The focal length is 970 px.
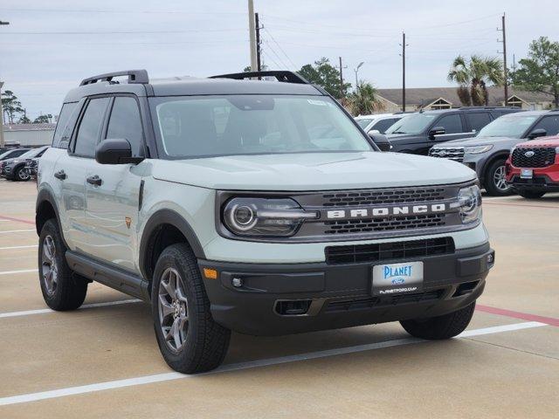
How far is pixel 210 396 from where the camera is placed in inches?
209

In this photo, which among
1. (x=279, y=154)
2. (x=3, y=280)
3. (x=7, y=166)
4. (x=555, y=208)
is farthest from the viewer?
(x=7, y=166)

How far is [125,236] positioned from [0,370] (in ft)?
3.94

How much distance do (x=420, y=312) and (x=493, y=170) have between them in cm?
1495

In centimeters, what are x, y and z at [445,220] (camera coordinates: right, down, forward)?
(100, 7, 582)

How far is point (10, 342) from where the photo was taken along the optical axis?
695 cm

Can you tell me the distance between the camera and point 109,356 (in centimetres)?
642

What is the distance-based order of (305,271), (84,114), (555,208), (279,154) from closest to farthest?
(305,271), (279,154), (84,114), (555,208)

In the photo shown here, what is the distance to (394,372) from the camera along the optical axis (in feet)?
18.8

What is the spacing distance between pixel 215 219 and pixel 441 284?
137 cm

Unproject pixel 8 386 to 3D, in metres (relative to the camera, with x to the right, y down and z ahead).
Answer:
(-1.59, 1.04, 5.70)

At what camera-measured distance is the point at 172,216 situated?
580cm

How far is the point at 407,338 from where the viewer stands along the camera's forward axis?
265 inches

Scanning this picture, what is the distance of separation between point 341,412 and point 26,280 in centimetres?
596

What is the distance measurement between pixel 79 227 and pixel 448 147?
14654 millimetres

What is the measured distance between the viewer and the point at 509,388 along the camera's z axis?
211 inches

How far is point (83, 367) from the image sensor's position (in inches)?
240

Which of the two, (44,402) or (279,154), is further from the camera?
(279,154)

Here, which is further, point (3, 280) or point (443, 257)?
point (3, 280)

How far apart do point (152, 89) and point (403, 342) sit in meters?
2.46

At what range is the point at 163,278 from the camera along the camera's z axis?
597cm

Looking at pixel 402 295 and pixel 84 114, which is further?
pixel 84 114

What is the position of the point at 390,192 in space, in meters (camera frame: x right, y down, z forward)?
(0.64, -0.10, 5.61)
